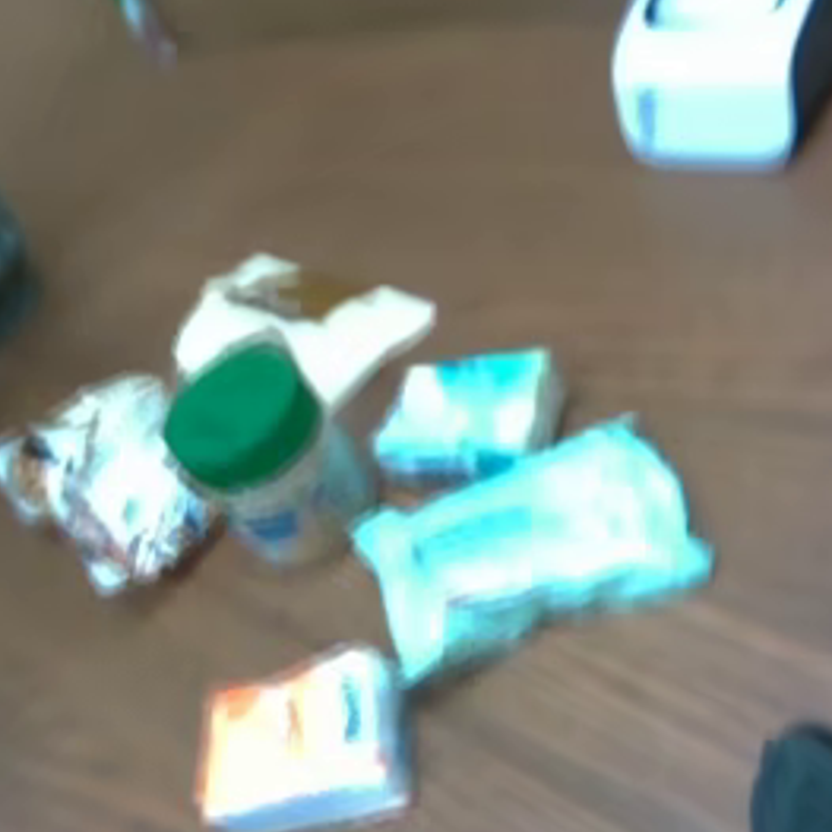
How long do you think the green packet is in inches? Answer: I make the green packet about 4.6 inches.
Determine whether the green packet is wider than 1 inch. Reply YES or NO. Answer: YES.
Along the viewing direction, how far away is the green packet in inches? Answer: 14.9 inches.
